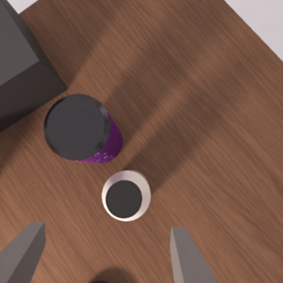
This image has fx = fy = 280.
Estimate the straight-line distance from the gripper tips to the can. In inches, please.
The fingertips are 4.4 inches from the can.
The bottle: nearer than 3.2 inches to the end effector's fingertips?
No
